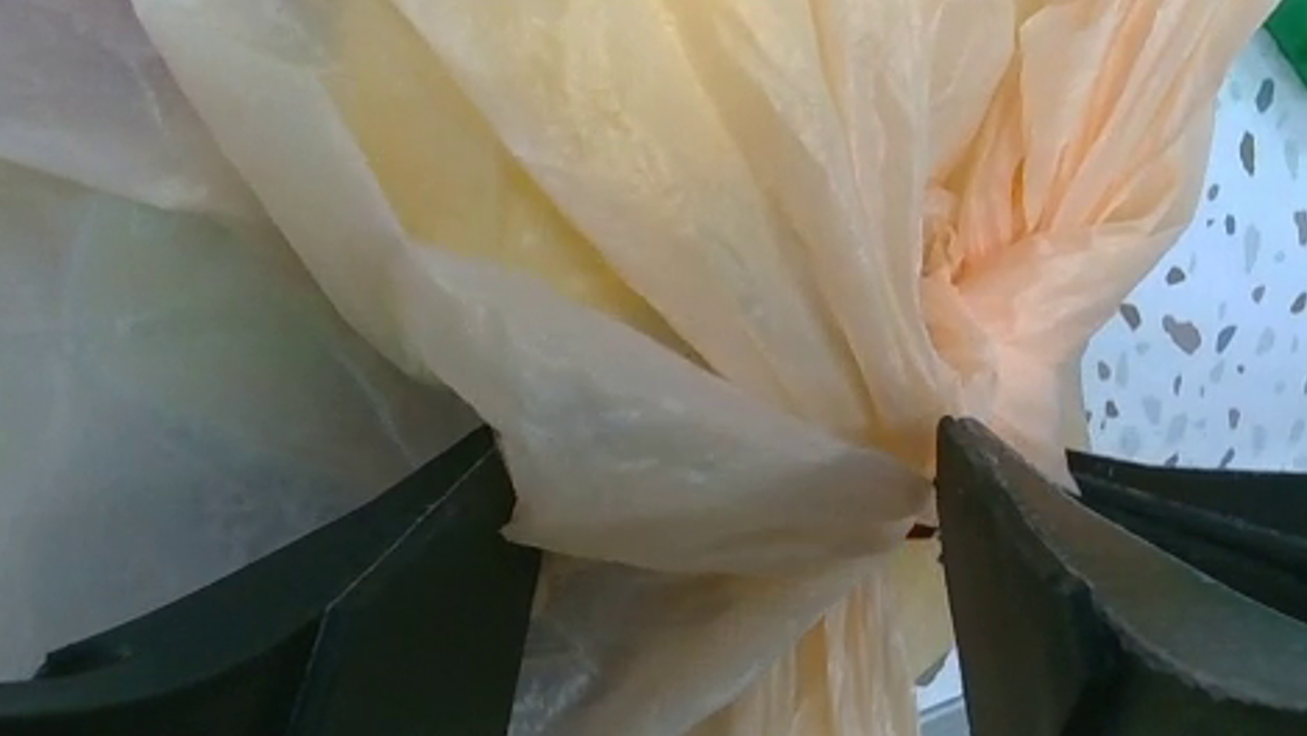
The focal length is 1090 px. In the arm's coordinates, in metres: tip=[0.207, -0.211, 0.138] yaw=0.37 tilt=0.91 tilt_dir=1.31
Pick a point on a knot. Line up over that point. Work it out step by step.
Knot: pixel (962, 266)
Going straight down, the gripper lands at: (738, 439)
Offset right in the image ≈ 0.046 m
Offset up in the image ≈ 0.020 m
Image right, in the arm's axes = (cos(yaw), sin(yaw)) = (cos(0.37), sin(0.37)) = (0.932, 0.362)
Image up, in the arm's axes = (-sin(yaw), cos(yaw)) = (-0.362, 0.932)
Move = offset right × image right + offset up × image up = 0.046 × (0.932, 0.362) + 0.020 × (-0.362, 0.932) = (0.036, 0.035) m
Goal = tip + move = (0.207, -0.211) + (0.036, 0.035) = (0.243, -0.176) m
Distance to move = √(0.036² + 0.035²) = 0.050 m
Lined up to begin with (within 0.02 m)? 0.050 ≥ 0.02, so no
